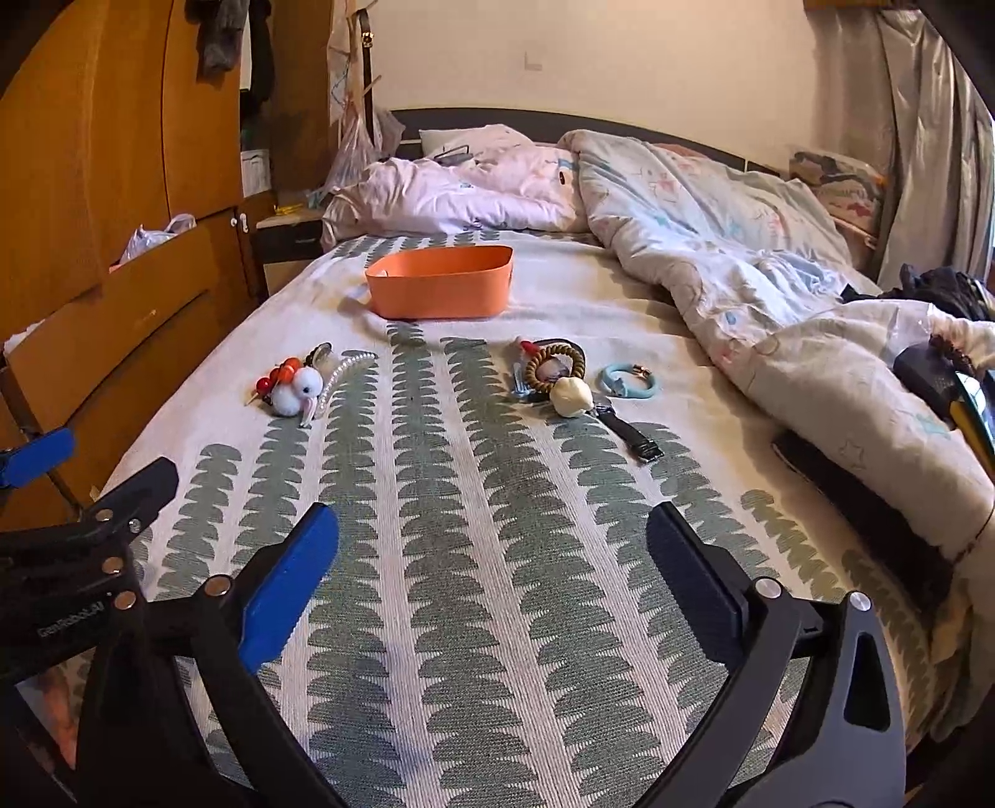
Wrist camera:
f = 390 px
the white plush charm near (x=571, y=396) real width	34 millimeters
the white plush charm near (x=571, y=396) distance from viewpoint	301 millimeters
